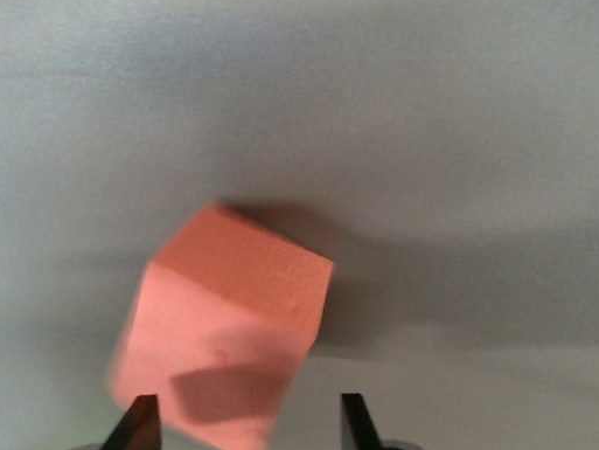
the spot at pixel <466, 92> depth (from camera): 154 millimetres
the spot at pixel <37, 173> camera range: 217 millimetres
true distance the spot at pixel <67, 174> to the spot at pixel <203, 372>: 124 millimetres
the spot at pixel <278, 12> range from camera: 158 millimetres
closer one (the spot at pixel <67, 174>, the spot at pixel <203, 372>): The spot at pixel <203, 372>
